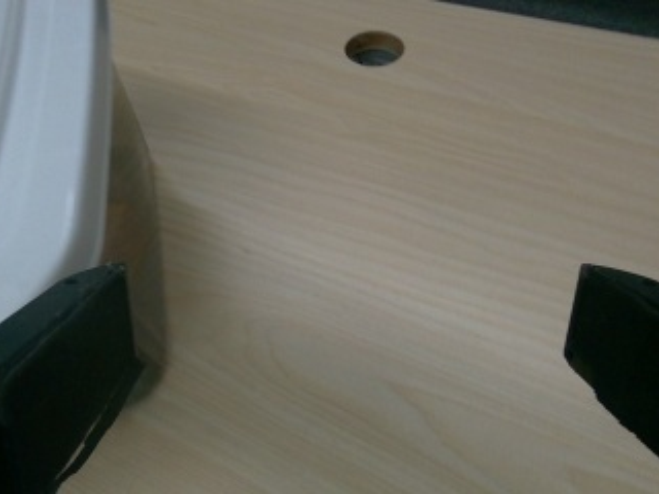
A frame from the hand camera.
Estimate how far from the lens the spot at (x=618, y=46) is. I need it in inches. 14.4 in
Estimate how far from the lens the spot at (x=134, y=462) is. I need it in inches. 8.4 in
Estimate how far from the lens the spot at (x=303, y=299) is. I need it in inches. 9.9 in
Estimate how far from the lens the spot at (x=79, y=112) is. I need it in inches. 6.0 in
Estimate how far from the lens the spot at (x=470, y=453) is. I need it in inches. 8.3 in
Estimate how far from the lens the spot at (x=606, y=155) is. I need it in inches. 12.0 in
